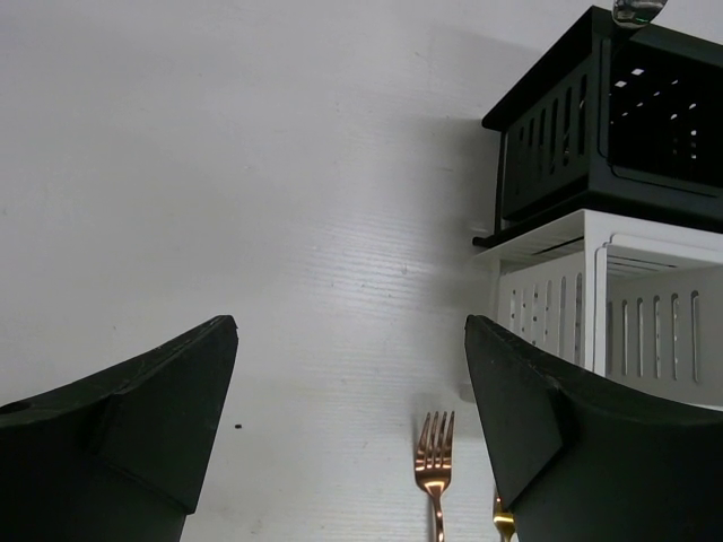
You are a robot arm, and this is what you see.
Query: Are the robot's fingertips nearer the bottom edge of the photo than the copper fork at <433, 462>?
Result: no
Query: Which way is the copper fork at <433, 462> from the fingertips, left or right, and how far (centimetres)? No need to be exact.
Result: 5 to the right
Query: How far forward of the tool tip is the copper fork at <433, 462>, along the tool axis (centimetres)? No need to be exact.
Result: 1
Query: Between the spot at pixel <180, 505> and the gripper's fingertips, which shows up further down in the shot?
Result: the spot at pixel <180, 505>
